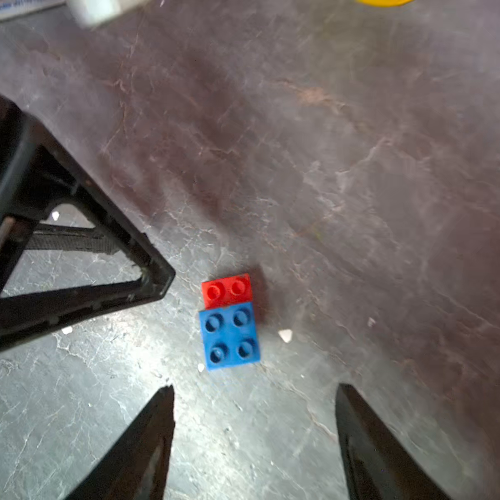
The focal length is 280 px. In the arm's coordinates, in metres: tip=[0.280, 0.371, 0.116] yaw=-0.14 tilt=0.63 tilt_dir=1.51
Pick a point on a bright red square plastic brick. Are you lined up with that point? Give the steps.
Bright red square plastic brick: at (224, 292)
Going straight down, the gripper lands at: (258, 361)
Offset right in the image ~ -0.023 m
Offset up in the image ~ 0.036 m
Image right, in the arm's axes = (cos(yaw), sin(yaw)) = (cos(-0.14), sin(-0.14)) = (0.990, -0.140)
Image up, in the arm's axes = (-sin(yaw), cos(yaw)) = (0.140, 0.990)
Move = offset right * image right + offset up * image up = -0.023 * (0.990, -0.140) + 0.036 * (0.140, 0.990) = (-0.018, 0.039) m
New position = tip + move = (0.280, 0.371) + (-0.018, 0.039) = (0.262, 0.410) m
Length of the move = sqrt((-0.018)**2 + 0.039**2) = 0.043 m
Lined up (within 0.02 m)? 0.043 >= 0.02, so no
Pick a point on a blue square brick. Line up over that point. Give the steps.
Blue square brick: at (227, 323)
Going straight down, the gripper lands at: (258, 361)
Offset right in the image ~ -0.018 m
Offset up in the image ~ 0.020 m
Image right, in the arm's axes = (cos(yaw), sin(yaw)) = (cos(-0.14), sin(-0.14)) = (0.990, -0.140)
Image up, in the arm's axes = (-sin(yaw), cos(yaw)) = (0.140, 0.990)
Move = offset right * image right + offset up * image up = -0.018 * (0.990, -0.140) + 0.020 * (0.140, 0.990) = (-0.015, 0.022) m
New position = tip + move = (0.280, 0.371) + (-0.015, 0.022) = (0.265, 0.393) m
Length of the move = sqrt((-0.015)**2 + 0.022**2) = 0.027 m
Lined up already (within 0.02 m)? 0.027 >= 0.02, so no
